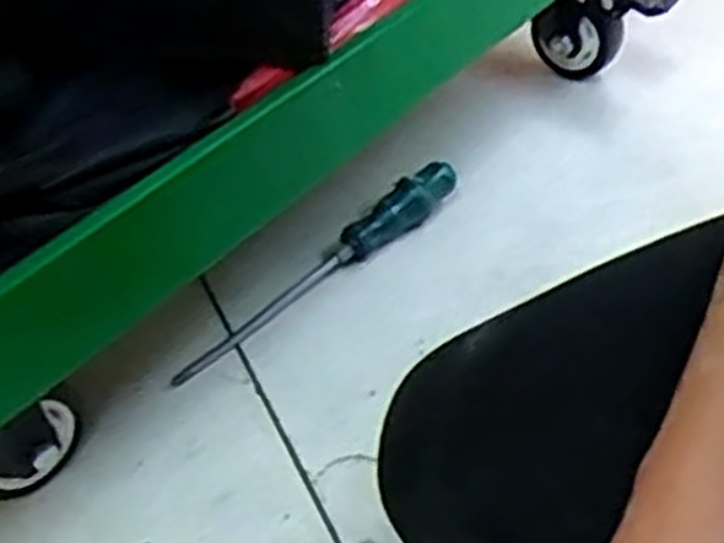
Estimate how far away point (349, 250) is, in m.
0.63
